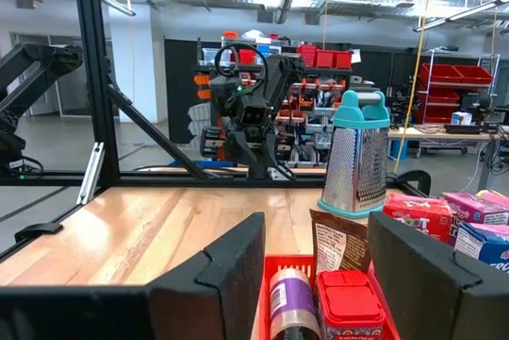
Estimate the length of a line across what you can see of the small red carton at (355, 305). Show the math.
Real span ≈ 4.9 cm
Endpoints: (319, 305), (380, 305)
Span in the image = 380 − 319 = 61 px
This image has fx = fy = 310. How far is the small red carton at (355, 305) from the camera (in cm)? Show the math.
Depth = focal length × real span / span in the image = 310 × 4.9 / 61 = 24.9 cm
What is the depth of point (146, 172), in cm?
79.2
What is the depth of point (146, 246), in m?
0.478
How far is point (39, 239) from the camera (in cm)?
48.4
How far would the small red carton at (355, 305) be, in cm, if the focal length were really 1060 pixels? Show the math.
Depth = focal length × real span / span in the image = 1060 × 4.9 / 61 = 85.1 cm
